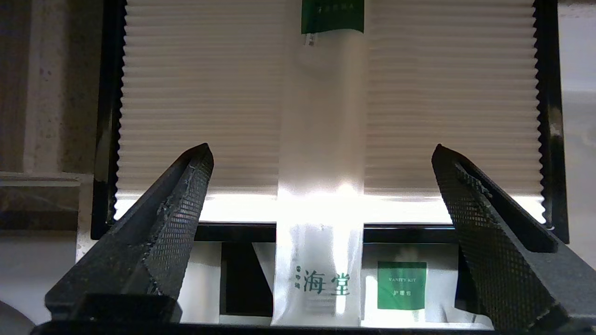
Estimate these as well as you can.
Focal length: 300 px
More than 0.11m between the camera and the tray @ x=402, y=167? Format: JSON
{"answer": true}

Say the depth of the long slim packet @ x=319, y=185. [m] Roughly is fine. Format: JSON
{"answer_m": 0.13}

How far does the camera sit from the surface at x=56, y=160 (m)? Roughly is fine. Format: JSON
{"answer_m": 0.17}

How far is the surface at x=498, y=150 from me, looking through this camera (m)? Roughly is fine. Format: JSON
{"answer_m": 0.14}

